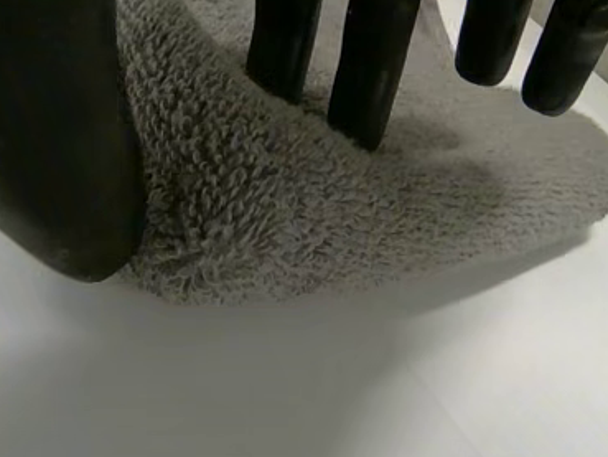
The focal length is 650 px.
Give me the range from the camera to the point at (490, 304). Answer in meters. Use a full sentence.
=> The camera is separated from the point at (490, 304) by 0.311 meters.
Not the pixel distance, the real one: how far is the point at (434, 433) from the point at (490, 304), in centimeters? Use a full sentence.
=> A string stretched from the point at (434, 433) to the point at (490, 304) would measure 8.8 centimeters.
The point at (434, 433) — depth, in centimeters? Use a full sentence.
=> The z-distance from the camera to the point at (434, 433) is 24.4 centimeters.
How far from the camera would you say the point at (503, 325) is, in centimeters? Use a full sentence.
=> The point at (503, 325) is at a depth of 30.4 centimeters.
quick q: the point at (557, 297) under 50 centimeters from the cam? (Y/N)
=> Y
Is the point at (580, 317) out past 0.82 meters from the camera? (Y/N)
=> N
